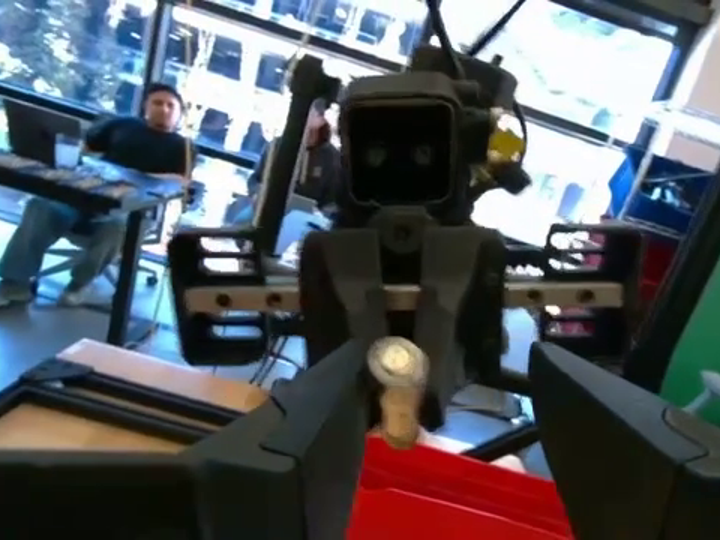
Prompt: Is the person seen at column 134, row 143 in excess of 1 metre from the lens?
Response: Yes

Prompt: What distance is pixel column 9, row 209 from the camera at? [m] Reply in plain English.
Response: From where the picture was taken, pixel column 9, row 209 is about 3.17 metres away.

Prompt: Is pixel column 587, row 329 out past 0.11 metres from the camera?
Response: Yes

